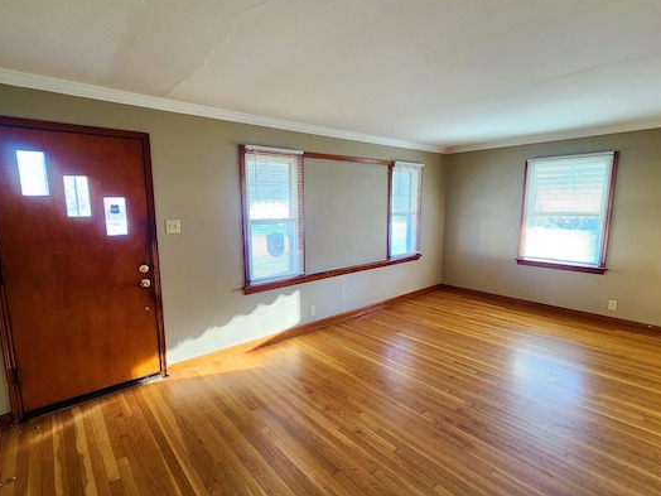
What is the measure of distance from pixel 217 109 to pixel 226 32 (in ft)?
4.50

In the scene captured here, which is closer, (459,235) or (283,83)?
(283,83)

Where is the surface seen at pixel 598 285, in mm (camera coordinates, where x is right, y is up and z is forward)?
(3246, -468, 4242)

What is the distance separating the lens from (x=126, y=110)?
2.50 m

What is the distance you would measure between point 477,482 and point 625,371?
2138 millimetres

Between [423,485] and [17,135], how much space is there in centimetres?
321

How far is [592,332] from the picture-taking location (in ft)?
12.8

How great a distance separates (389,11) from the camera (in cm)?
152

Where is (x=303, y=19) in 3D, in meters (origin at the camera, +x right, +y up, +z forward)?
(-0.13, 1.04, 1.55)

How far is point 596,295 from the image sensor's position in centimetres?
427

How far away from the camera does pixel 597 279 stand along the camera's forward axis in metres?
4.25

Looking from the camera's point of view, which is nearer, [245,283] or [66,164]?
[66,164]

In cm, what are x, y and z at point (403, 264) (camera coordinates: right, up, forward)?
(107, -25, 510)

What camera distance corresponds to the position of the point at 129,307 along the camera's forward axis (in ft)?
8.58

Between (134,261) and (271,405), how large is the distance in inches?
61.4

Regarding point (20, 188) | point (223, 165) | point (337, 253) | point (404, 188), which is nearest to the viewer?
point (20, 188)

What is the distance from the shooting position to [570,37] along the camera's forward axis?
1.79 meters

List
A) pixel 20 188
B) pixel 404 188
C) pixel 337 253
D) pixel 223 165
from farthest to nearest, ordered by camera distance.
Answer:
pixel 404 188
pixel 337 253
pixel 223 165
pixel 20 188

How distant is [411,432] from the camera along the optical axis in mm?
2191

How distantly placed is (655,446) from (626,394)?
2.08 feet

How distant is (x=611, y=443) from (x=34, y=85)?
168 inches

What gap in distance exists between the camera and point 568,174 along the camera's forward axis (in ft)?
14.3

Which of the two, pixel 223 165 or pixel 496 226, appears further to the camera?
pixel 496 226
